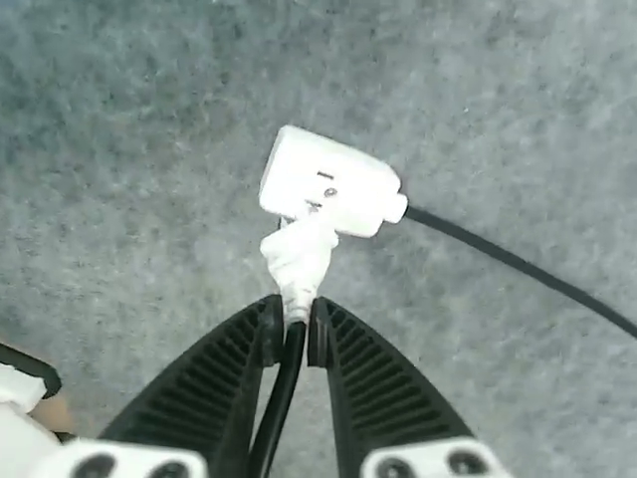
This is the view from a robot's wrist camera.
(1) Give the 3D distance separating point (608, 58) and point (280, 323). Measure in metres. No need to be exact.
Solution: 0.15
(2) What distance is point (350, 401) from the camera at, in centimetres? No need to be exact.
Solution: 9
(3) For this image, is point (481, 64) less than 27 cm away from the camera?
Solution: Yes.
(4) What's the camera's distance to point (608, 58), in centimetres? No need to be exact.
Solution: 16
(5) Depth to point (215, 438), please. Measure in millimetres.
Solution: 81
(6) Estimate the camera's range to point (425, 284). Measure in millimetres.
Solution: 208
